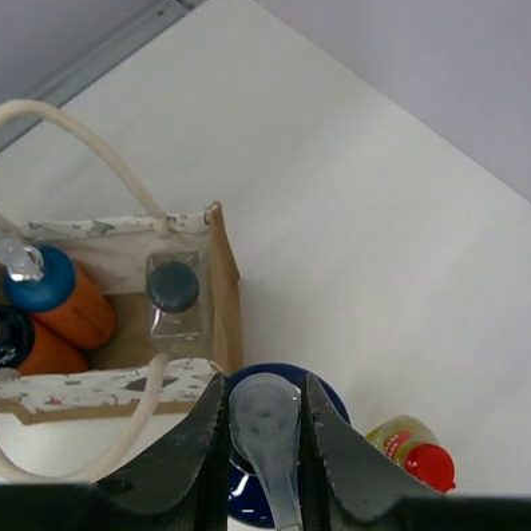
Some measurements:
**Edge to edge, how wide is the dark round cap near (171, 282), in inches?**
1.4 inches

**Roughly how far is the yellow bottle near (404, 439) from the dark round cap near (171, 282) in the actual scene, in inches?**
7.5 inches

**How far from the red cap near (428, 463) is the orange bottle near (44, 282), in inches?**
12.1 inches

